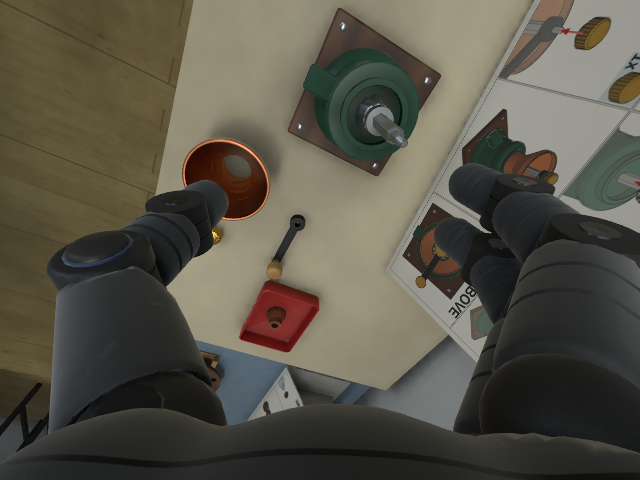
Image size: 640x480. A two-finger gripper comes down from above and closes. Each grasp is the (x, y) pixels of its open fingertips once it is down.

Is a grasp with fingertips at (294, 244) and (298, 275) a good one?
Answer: No

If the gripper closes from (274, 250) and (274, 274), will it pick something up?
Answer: Yes

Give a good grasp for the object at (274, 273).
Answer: [[262, 260], [289, 264]]

